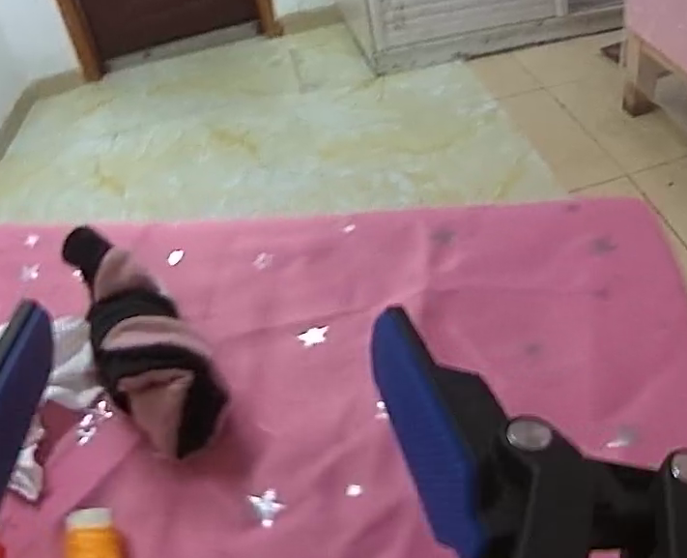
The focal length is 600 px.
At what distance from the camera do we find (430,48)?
6.352ft

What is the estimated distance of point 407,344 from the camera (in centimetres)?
10.8

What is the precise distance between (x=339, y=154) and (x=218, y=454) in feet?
5.034

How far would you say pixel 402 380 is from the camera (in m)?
0.106

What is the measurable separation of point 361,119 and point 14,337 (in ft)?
5.838

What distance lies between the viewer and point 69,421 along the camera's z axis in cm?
22.2

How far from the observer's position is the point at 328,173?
5.326 ft

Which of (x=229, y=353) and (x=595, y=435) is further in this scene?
(x=229, y=353)

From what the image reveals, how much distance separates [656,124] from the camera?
1528mm

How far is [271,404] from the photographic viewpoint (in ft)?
0.727

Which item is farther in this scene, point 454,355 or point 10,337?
point 454,355

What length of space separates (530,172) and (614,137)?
30.4cm

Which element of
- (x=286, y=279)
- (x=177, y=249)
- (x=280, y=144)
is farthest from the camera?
(x=280, y=144)

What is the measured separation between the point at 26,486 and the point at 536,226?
0.794ft

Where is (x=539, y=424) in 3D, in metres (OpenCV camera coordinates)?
(0.031, 0.023, 0.087)

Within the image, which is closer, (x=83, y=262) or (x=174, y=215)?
(x=83, y=262)

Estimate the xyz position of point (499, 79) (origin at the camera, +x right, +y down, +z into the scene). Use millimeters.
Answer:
(531, -623, 1835)

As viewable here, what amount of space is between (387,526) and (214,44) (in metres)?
2.542

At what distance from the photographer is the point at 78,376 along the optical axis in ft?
0.766

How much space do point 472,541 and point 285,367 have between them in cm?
16.5

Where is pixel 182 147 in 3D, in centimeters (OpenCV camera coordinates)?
(-51.8, -42.2, 183.6)

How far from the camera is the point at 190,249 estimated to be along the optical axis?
29.2 cm

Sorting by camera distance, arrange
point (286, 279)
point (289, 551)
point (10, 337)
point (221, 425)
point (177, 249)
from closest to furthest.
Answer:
point (10, 337) < point (289, 551) < point (221, 425) < point (286, 279) < point (177, 249)
